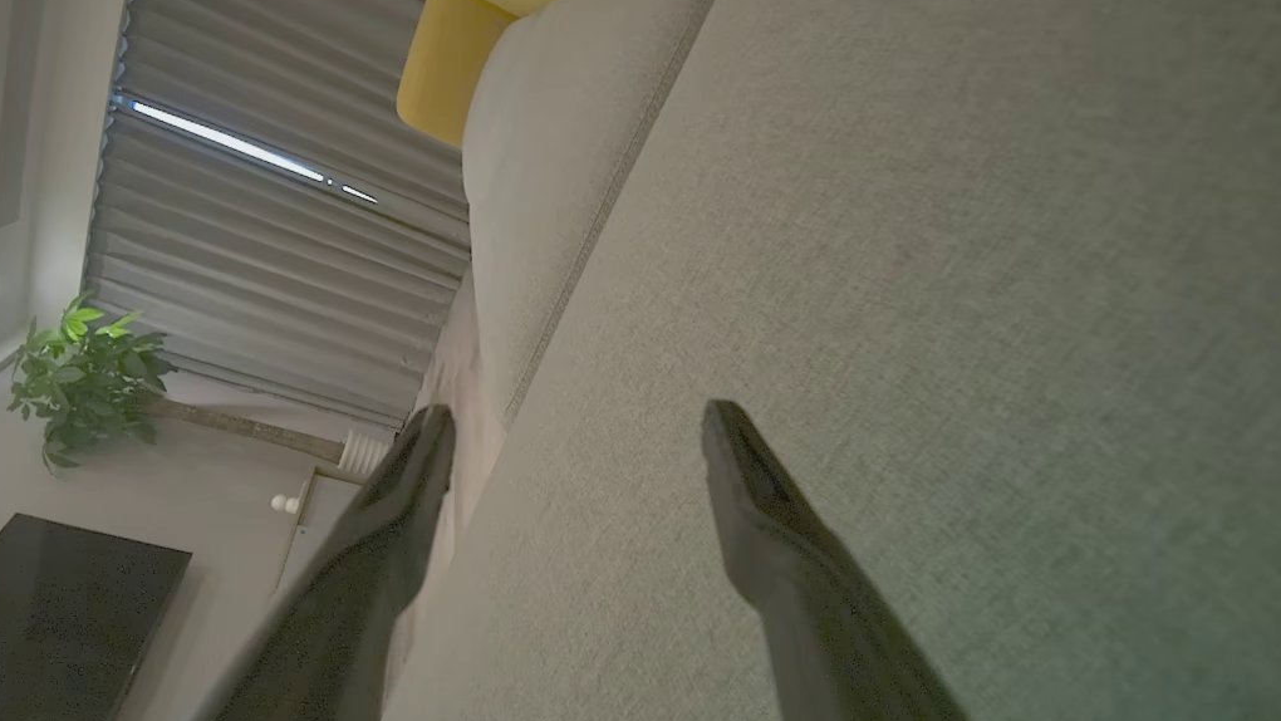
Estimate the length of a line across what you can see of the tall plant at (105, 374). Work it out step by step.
True span ≈ 79.1 cm
Edges: (25, 419), (160, 344)
Apparent span = √((160 - 25)² + (419 - 344)²) = 154 px
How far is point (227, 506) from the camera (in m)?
3.158
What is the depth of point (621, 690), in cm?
21.9
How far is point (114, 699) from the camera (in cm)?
212.8
